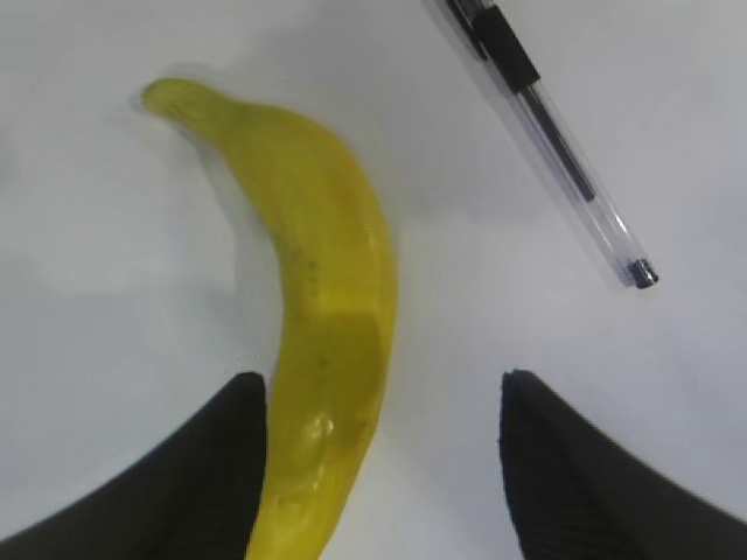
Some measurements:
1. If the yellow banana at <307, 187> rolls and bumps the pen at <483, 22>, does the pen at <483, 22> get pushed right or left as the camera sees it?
Right
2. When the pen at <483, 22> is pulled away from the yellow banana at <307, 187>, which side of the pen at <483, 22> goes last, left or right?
Left
